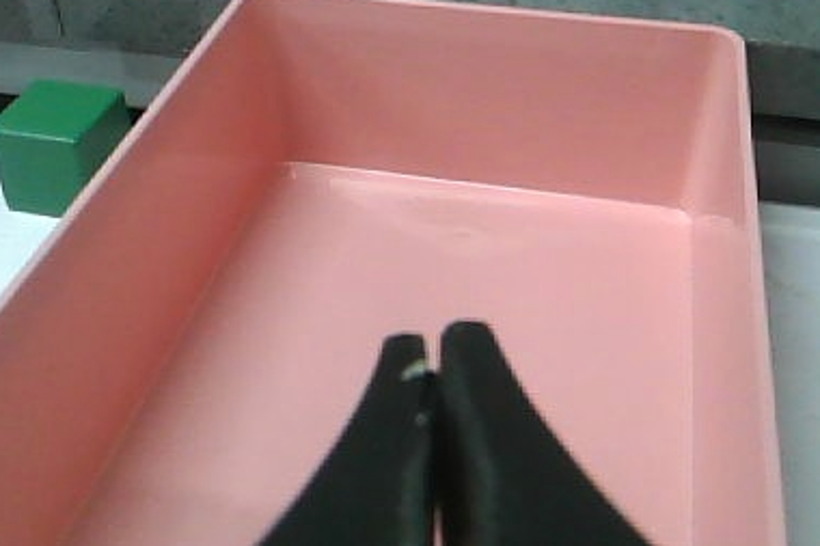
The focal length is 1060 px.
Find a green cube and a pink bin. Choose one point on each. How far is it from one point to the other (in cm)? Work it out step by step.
Green cube: pixel (55, 134), depth ≈ 50.7 cm
Pink bin: pixel (357, 167), depth ≈ 56.1 cm
Difference in the image plane ≈ 14.1 cm
Depth difference = 56.1 − 50.7 = 5.4 cm
Total distance = √(difference in the image plane² + depth difference²) = √(14.1² + 5.4²) = 15.1 cm
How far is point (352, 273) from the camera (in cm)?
49.3
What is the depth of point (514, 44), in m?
0.507
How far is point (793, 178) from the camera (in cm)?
54.9
